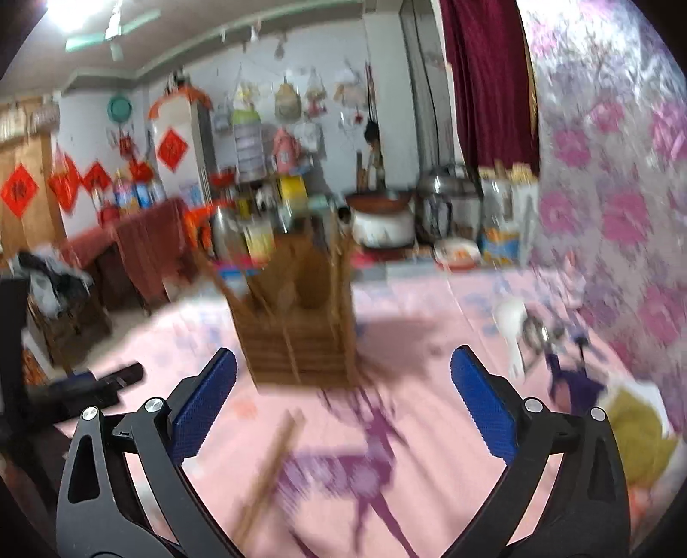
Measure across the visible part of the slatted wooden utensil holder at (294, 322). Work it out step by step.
Real size: about 18.5 cm
Edge pixels: (274, 249), (314, 386)
Apparent size = sqrt((314 - 274)^2 + (386 - 249)^2) = 143 px
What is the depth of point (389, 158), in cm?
202.9
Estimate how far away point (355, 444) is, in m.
0.24
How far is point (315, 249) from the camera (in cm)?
32.4
